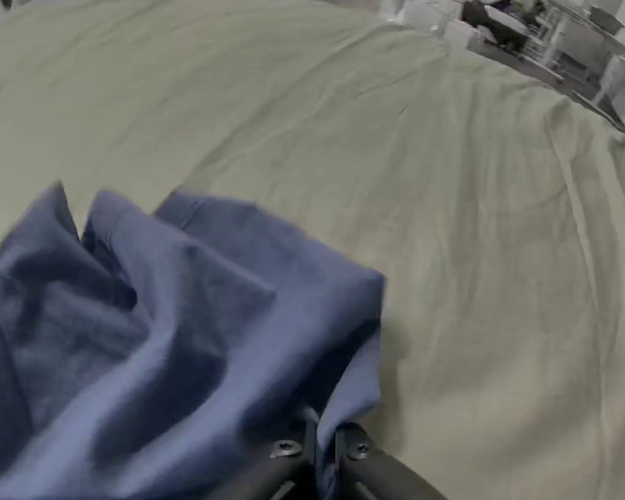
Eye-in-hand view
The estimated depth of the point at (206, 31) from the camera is 35.9 centimetres.
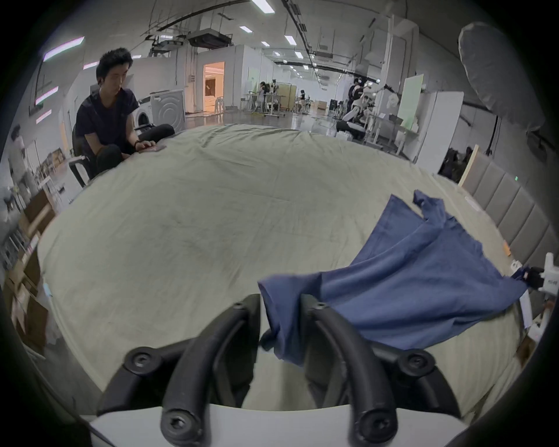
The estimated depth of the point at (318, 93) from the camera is 507.5 centimetres.
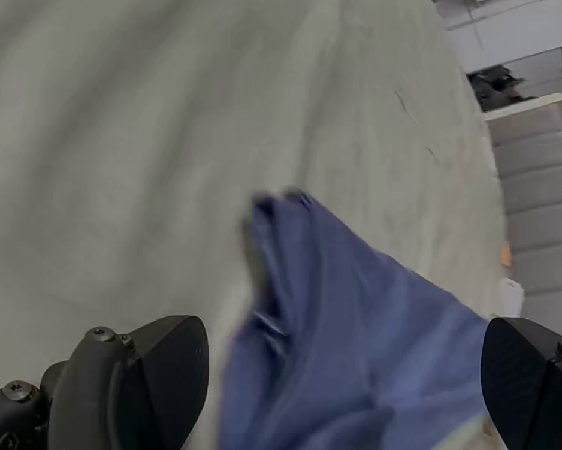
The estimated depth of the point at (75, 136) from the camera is 9.2 centimetres.
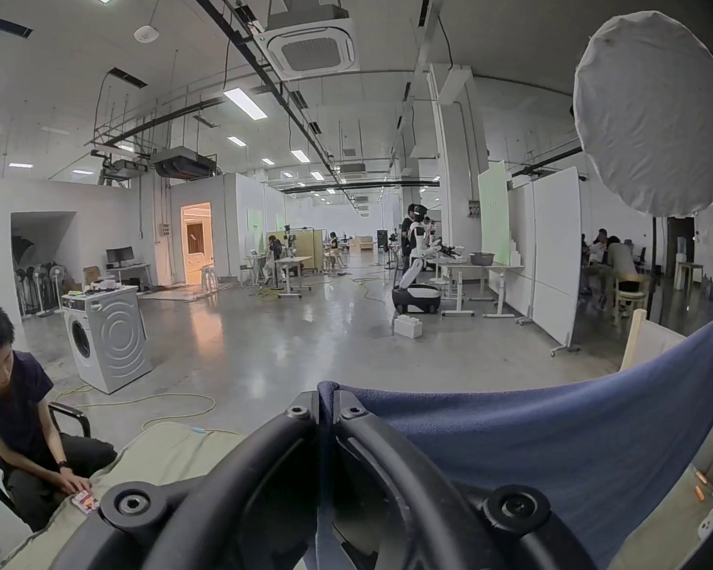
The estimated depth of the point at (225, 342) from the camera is 292.5 centimetres.
